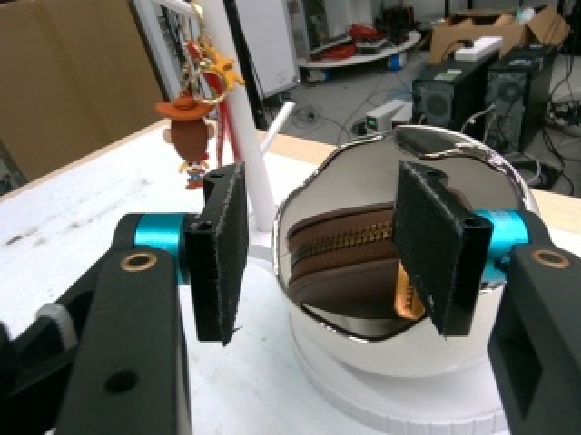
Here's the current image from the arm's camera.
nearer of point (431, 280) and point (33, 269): point (431, 280)
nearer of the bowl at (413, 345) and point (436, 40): the bowl at (413, 345)
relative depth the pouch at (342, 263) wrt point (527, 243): 9 cm
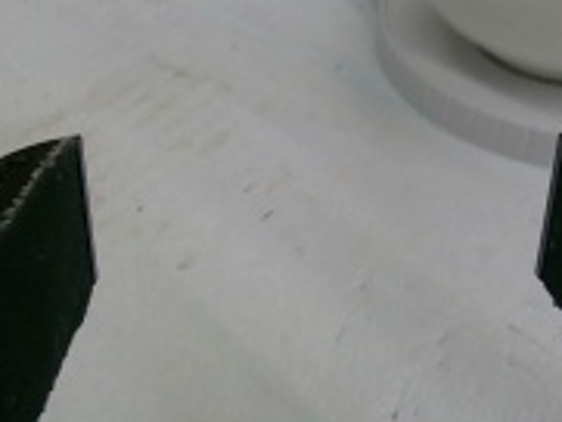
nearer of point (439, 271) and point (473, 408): point (473, 408)
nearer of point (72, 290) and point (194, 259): point (72, 290)
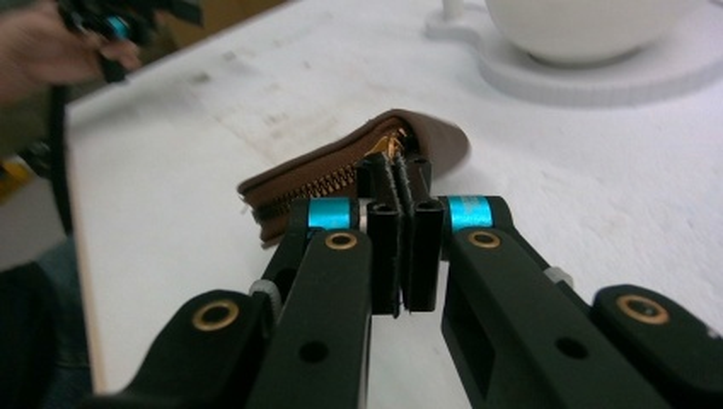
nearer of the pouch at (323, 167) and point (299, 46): the pouch at (323, 167)
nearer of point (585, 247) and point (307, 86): point (585, 247)
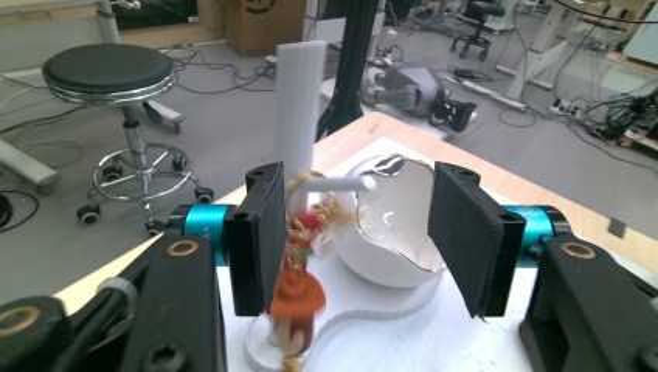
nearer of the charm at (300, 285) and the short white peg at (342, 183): the short white peg
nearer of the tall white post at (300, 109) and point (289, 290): the tall white post at (300, 109)
